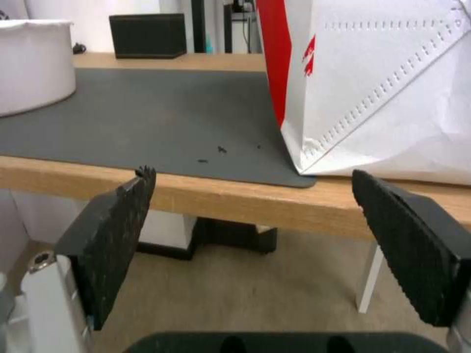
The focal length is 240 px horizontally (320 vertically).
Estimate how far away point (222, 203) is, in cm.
21.3
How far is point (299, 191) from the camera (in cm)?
20.6
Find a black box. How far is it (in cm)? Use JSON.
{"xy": [156, 36], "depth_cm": 72.1}
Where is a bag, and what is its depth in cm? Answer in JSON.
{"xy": [370, 75], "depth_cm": 18.3}
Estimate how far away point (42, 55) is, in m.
0.363
